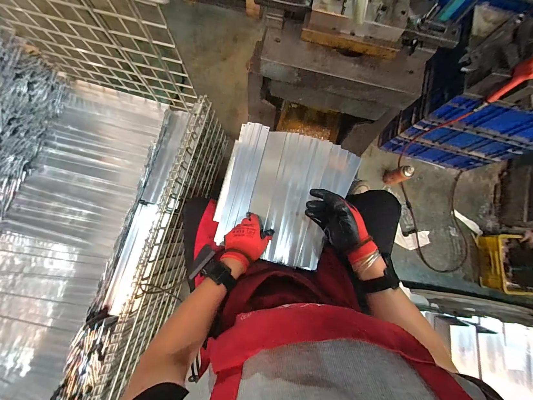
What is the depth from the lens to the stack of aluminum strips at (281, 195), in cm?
60.2
